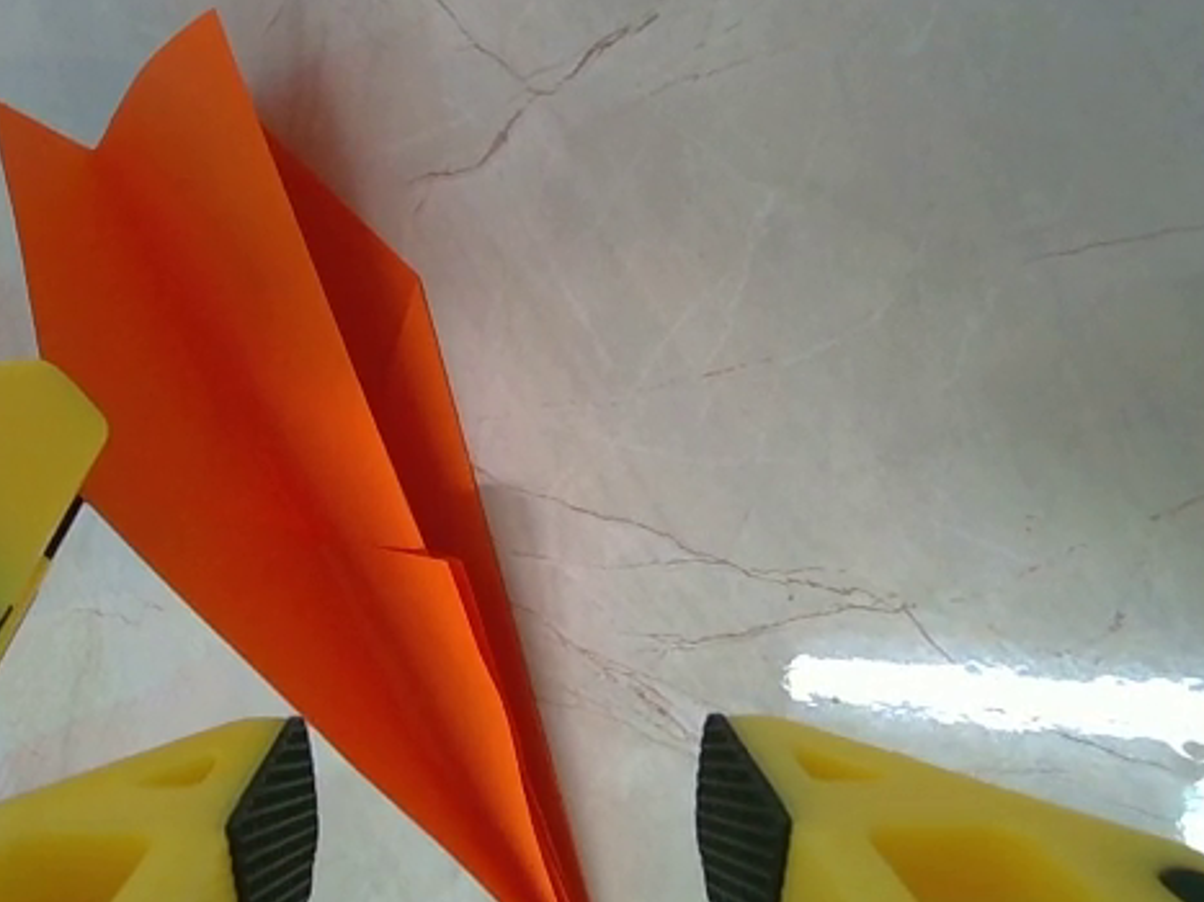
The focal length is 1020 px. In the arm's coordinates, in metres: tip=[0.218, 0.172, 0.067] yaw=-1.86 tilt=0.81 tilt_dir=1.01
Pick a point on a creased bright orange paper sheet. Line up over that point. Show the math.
Creased bright orange paper sheet: pixel (284, 470)
Spot straight below the gripper: (827, 565)
Offset right in the picture ≈ -0.099 m
Offset up in the picture ≈ -0.005 m, after correcting for the viewing angle (in raw pixels, the point is above the landing spot)
Picture right, in the arm's axes = (cos(yaw), sin(yaw)) = (cos(-1.86), sin(-1.86)) = (-0.285, -0.958)
Picture up, in the arm's axes = (-sin(yaw), cos(yaw)) = (0.958, -0.285)
Move = offset right × picture right + offset up × picture up = -0.099 × (-0.285, -0.958) + (-0.005) × (0.958, -0.285) = (0.023, 0.096) m
Goal = tip + move = (0.218, 0.172) + (0.023, 0.096) = (0.241, 0.268) m
Length of the move = √(0.023² + 0.096²) = 0.099 m
Lined up already (within 0.02 m)? 0.099 ≥ 0.02, so no
